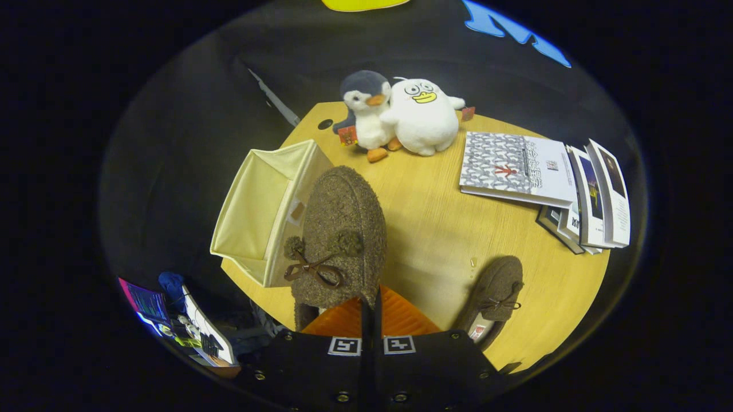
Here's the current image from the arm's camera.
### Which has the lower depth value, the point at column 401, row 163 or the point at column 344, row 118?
the point at column 401, row 163

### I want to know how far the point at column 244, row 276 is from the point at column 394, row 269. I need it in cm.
43.8 cm

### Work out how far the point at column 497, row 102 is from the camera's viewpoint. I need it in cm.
38.8 cm

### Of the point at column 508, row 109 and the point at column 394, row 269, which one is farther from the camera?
the point at column 508, row 109

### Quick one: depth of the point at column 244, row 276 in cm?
43.1 cm

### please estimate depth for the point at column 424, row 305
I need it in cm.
29.4 cm

